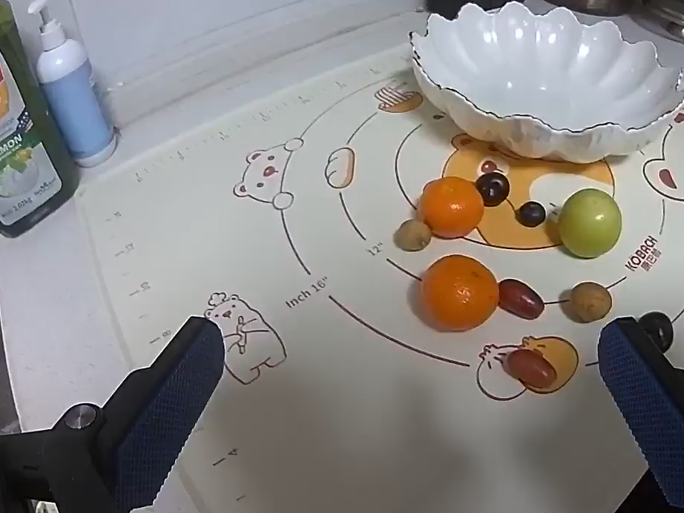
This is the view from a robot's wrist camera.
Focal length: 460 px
Operator: Which way, left or right in the camera view, would the larger orange mandarin located at column 459, row 290 need to slide to close the horizontal gap with the green apple?
[A] left
[B] right
Robot: [B] right
Operator: An instruction says 'move ___ from the larger orange mandarin located at column 459, row 290 to reach the green apple' in the camera's view. Which word would make it wrong, right or left?
[A] right
[B] left
Robot: [B] left
